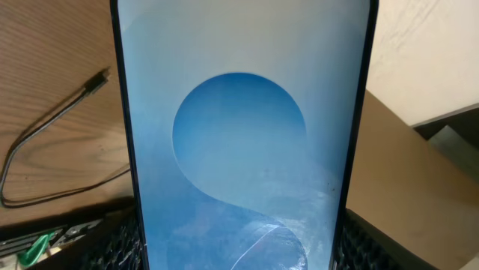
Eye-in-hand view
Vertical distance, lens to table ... 21.1 centimeters
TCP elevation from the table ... 21.2 centimeters
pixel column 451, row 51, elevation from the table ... 24.0 centimeters
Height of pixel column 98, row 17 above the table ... 0.0 centimeters
